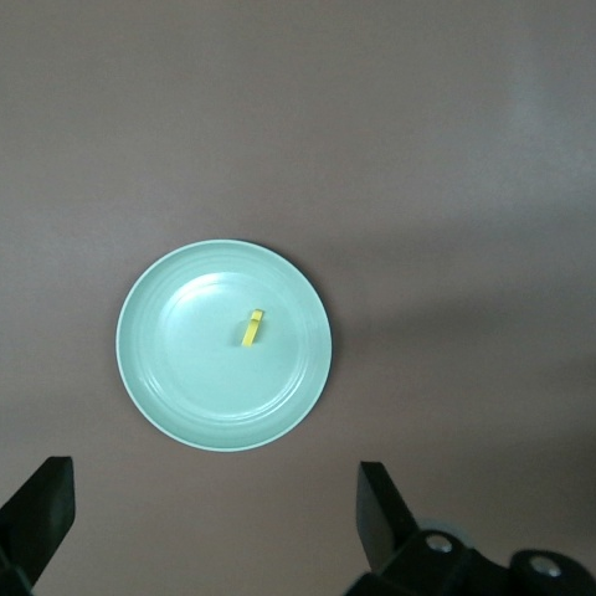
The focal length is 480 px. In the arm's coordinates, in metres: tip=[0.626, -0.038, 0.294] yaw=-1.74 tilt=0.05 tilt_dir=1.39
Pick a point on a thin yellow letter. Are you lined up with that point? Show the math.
Thin yellow letter: pixel (253, 327)
Going straight down, the gripper lands at: (252, 343)
Offset right in the image: about 0.002 m
Offset up in the image: about 0.014 m
Image right, in the arm's axes = (cos(yaw), sin(yaw)) = (cos(-1.74), sin(-1.74)) = (-0.168, -0.986)
Image up, in the arm's axes = (-sin(yaw), cos(yaw)) = (0.986, -0.168)
Move = offset right * image right + offset up * image up = 0.002 * (-0.168, -0.986) + 0.014 * (0.986, -0.168) = (0.013, -0.004) m
New position = tip + move = (0.626, -0.038) + (0.013, -0.004) = (0.639, -0.042) m
Distance to move = sqrt(0.013^2 + (-0.004)^2) = 0.014 m
Lined up (within 0.02 m)? 0.014 < 0.02, so yes
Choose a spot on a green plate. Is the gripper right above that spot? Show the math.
Green plate: pixel (183, 373)
Going straight down, the gripper lands at: (252, 343)
Offset right in the image: about -0.069 m
Offset up in the image: about -0.031 m
Image right, in the arm's axes = (cos(yaw), sin(yaw)) = (cos(-1.74), sin(-1.74)) = (-0.168, -0.986)
Image up, in the arm's axes = (-sin(yaw), cos(yaw)) = (0.986, -0.168)
Move = offset right * image right + offset up * image up = -0.069 * (-0.168, -0.986) + (-0.031) * (0.986, -0.168) = (-0.019, 0.073) m
New position = tip + move = (0.626, -0.038) + (-0.019, 0.073) = (0.607, 0.035) m
Distance to move = sqrt((-0.019)^2 + 0.073^2) = 0.075 m
Lined up (within 0.02 m)? 0.075 >= 0.02, so no
